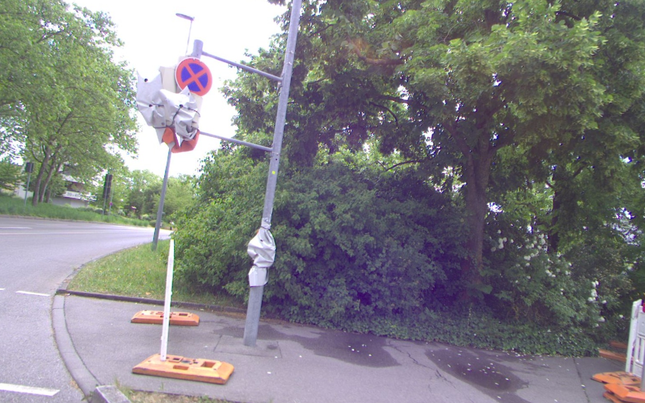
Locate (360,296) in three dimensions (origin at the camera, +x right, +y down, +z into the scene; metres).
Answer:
(0.70, 1.70, 8.02)

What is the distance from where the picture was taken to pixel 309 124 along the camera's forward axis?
9.42 m

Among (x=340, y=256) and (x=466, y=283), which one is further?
(x=466, y=283)

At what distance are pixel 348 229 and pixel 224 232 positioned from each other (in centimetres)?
228

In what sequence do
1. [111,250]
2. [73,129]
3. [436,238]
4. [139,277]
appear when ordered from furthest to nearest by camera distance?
[73,129] > [111,250] > [436,238] > [139,277]

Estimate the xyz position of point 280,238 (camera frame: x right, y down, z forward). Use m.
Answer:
(-0.65, 0.57, 6.88)

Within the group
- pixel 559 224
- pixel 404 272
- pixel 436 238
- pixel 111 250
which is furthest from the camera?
pixel 111 250

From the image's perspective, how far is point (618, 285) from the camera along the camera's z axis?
9498mm

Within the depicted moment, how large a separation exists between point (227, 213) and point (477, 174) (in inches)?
209

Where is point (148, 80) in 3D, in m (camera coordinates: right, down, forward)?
(-1.84, -1.23, 4.73)

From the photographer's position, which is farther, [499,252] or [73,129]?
[73,129]

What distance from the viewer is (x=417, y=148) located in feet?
39.1

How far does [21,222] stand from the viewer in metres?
21.8

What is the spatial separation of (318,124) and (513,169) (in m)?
5.69

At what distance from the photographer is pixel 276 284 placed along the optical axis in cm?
719

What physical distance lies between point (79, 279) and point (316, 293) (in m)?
4.40

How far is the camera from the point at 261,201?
279 inches

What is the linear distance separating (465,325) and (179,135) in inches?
233

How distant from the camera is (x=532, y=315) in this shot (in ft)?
28.1

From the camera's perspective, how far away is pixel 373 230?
7.78m

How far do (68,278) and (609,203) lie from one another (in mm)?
12328

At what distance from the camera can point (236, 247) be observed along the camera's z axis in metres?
7.48
